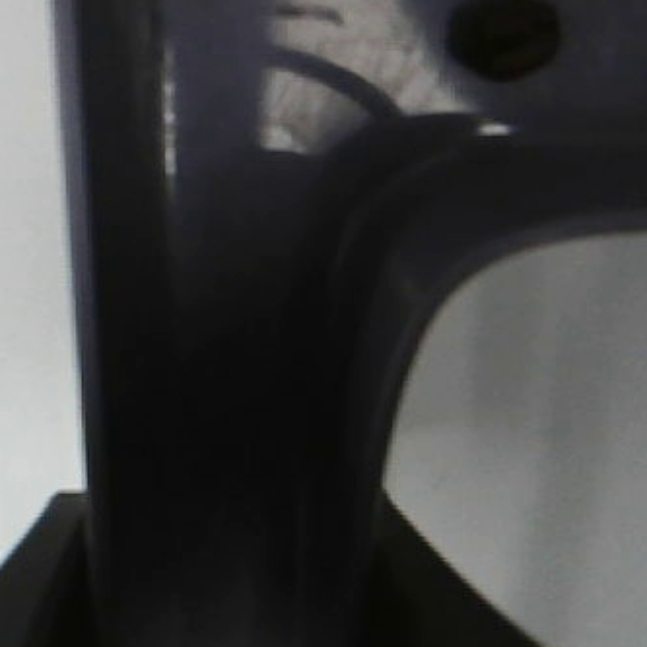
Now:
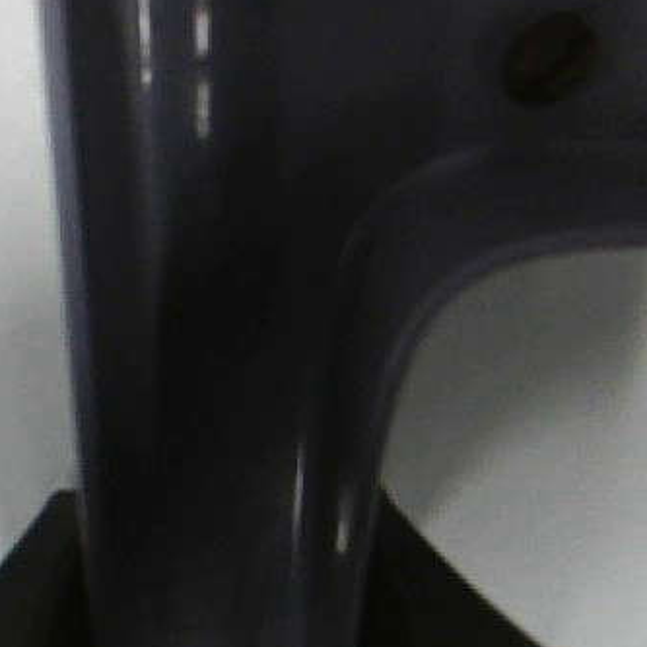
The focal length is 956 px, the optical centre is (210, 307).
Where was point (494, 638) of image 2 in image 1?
on the gripper
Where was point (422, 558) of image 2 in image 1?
on the gripper
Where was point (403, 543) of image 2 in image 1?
on the gripper
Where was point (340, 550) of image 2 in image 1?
on the gripper
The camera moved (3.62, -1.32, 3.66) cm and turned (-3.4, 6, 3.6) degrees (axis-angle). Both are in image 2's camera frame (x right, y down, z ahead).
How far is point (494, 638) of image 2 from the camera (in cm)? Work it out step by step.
Same point in image 1: it moves with the camera, so can't triangulate
Depth ~ 8.3 cm
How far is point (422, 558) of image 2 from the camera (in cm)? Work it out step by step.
Same point in image 1: it moves with the camera, so can't triangulate
Depth ~ 9.8 cm
